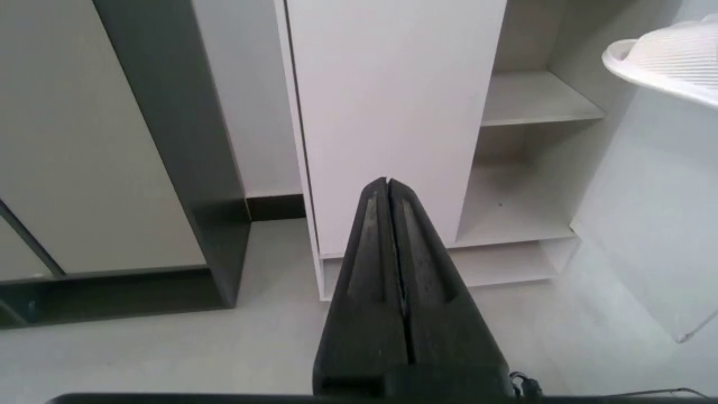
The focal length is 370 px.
Question: Looking at this photo, what's the depth of the dark cabinet near (168,134)?
A. 118.6 centimeters
B. 55.3 centimeters
Answer: B. 55.3 centimeters

Question: Which is the far one, the point at (463,121) or the white cabinet near (336,225)?
A. the white cabinet near (336,225)
B. the point at (463,121)
Answer: A. the white cabinet near (336,225)

Question: How far into the scene is the point at (389,75), counting from the camera?
A. 141.8 centimeters
B. 49.1 centimeters
C. 83.5 centimeters
D. 28.9 centimeters
Answer: B. 49.1 centimeters

Question: What's the camera depth reading for the point at (228,168)?
A. 83.0 centimeters
B. 51.1 centimeters
C. 31.5 centimeters
D. 134.6 centimeters
Answer: A. 83.0 centimeters

